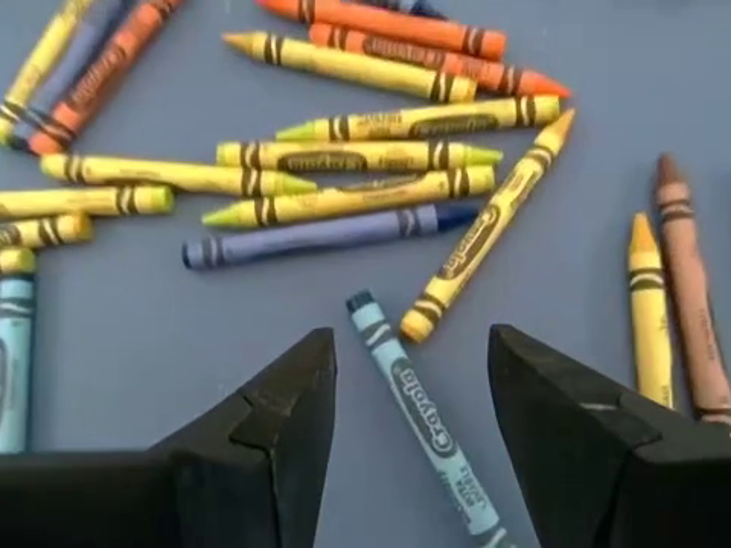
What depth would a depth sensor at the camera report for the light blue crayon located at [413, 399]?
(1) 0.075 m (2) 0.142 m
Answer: 2
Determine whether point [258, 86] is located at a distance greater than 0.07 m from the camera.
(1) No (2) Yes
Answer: 2
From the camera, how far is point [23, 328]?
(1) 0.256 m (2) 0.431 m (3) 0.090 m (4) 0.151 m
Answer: 4
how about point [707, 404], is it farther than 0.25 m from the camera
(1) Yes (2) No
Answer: 2
